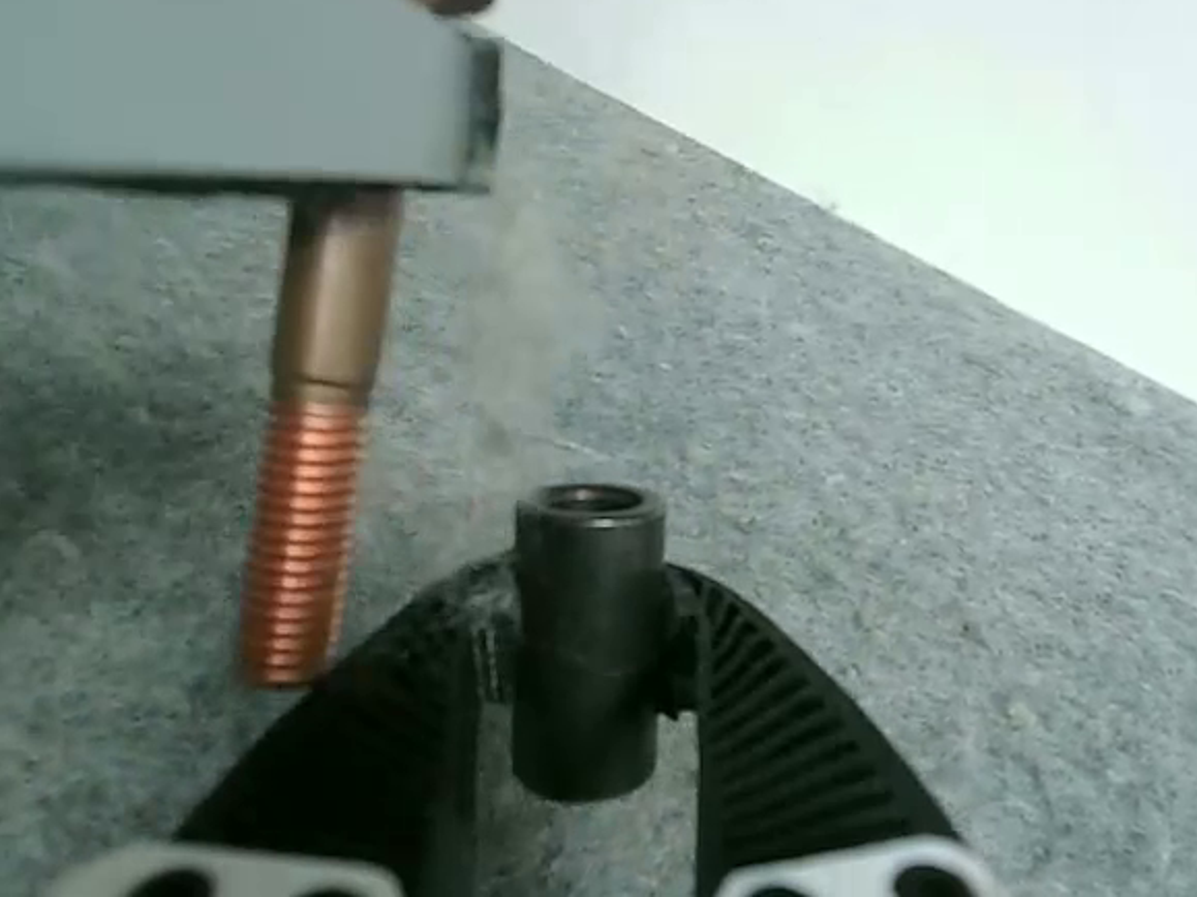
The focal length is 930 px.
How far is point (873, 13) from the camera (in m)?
0.405
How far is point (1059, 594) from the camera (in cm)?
27.3
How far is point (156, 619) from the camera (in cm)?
18.7
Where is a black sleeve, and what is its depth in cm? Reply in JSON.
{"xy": [590, 633], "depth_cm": 11.0}
